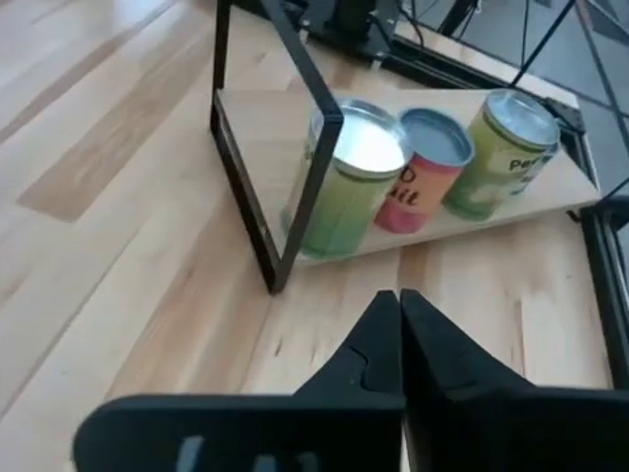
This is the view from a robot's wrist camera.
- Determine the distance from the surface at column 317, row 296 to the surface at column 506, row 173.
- approx. 189 mm
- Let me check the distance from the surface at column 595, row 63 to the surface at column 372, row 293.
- approx. 3830 mm
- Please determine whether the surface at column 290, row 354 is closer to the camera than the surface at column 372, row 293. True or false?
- true
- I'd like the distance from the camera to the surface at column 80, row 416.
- approx. 267 mm
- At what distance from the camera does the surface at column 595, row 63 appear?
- approx. 3178 mm
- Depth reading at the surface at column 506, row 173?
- approx. 345 mm
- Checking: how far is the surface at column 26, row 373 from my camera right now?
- approx. 275 mm
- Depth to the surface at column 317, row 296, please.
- approx. 355 mm
